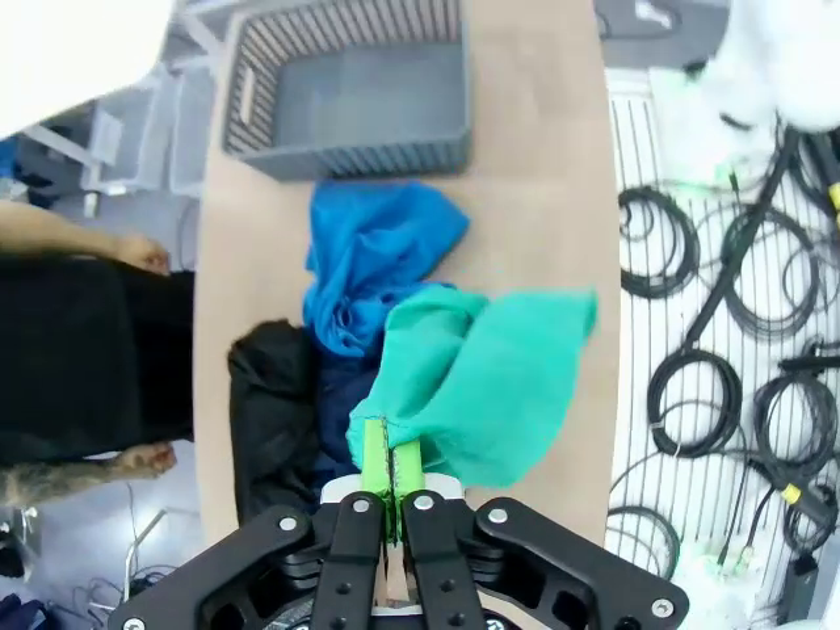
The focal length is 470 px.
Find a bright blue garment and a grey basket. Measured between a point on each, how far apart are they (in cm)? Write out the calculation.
Bright blue garment: at (381, 235), depth ≈ 55.0 cm
Grey basket: at (351, 88), depth ≈ 63.0 cm
Difference across the image ≈ 24.2 cm
Depth difference = 63.0 - 55.0 = 8.0 cm
Distance = sqrt(difference across the image^2 + depth difference^2) = sqrt(24.2^2 + 8.0^2) = 25.5 cm
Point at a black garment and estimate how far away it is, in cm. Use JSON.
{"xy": [95, 331], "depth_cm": 59.9}
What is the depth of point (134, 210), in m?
1.713
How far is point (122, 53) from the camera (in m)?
0.716
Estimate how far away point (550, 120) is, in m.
0.585
